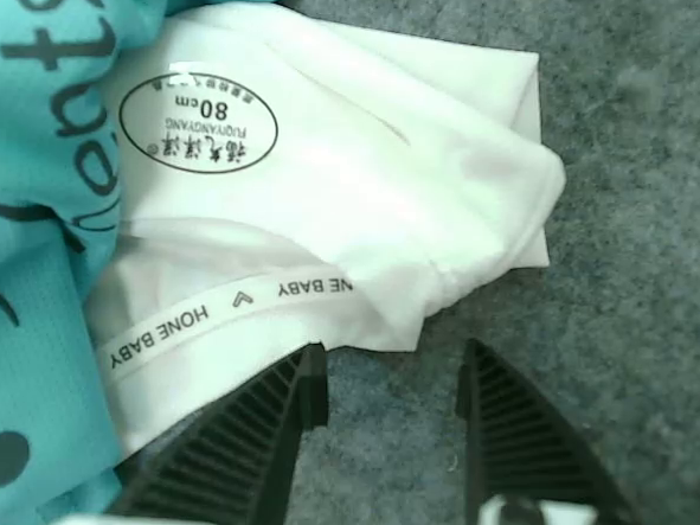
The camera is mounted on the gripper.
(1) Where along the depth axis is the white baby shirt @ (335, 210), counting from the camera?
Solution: approx. 4.8 inches
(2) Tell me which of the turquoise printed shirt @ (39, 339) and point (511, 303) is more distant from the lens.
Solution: point (511, 303)
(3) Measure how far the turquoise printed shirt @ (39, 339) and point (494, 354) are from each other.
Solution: approx. 3.9 inches
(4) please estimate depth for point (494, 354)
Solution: approx. 4.7 inches
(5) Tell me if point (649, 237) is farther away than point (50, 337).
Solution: yes
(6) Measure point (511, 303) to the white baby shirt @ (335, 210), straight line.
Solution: approx. 2.3 inches
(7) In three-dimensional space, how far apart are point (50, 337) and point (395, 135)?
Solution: approx. 3.5 inches
